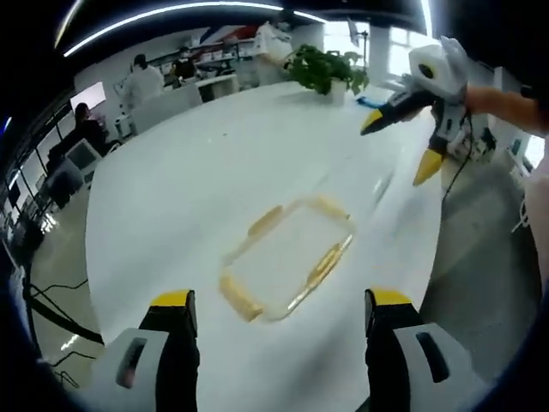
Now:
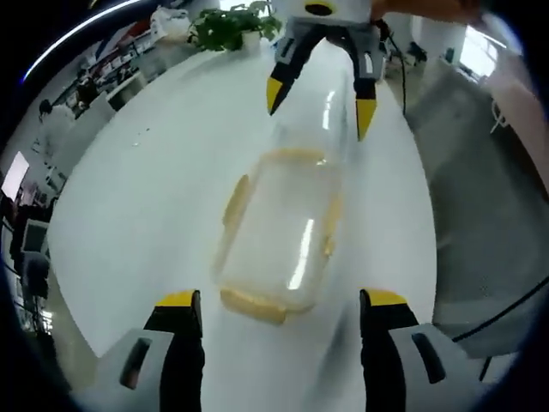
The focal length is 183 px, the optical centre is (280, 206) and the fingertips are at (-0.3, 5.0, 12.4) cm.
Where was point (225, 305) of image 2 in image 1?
[219, 288]
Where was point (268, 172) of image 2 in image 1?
[300, 210]
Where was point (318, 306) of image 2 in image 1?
[289, 321]
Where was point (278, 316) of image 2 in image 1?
[250, 312]
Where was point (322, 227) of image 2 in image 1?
[317, 266]
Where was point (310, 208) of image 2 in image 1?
[317, 249]
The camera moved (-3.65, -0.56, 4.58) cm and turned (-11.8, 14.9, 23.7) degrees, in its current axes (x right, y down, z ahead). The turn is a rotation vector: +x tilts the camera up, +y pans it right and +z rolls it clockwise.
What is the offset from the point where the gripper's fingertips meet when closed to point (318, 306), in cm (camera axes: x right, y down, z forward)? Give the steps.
Match in image 1: (289, 321)
Lens distortion: too large to triangulate
Depth by eye ≈ 15.1 cm
Right of the camera ≈ 3.7 cm
Down from the camera ≈ 9.5 cm
Offset = (right, down, depth) − fingertips = (3.7, 9.5, 15.1) − (-0.3, 5.0, 12.4) = (4.0, 4.5, 2.7) cm
Between the fingers? no
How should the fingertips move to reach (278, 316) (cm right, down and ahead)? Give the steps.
Match in image 1: (250, 312)
Lens distortion: too large to triangulate
Depth by eye ≈ 15.0 cm
Right of the camera ≈ -0.2 cm
Down from the camera ≈ 10.4 cm
Offset = (right, down, depth) − fingertips = (-0.2, 10.4, 15.0) − (-0.3, 5.0, 12.4) = (0.1, 5.4, 2.6) cm
Between the fingers? no
